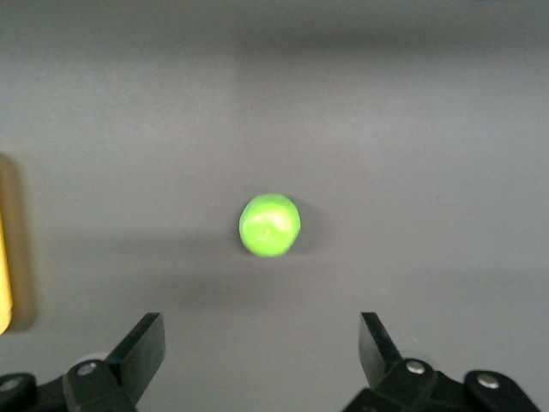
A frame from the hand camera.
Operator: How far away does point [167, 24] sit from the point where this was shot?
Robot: 417 mm
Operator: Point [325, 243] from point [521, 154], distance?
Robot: 276 mm
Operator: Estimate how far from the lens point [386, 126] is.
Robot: 425 mm
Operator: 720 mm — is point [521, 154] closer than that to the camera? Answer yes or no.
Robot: yes
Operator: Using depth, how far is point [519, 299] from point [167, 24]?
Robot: 592 mm
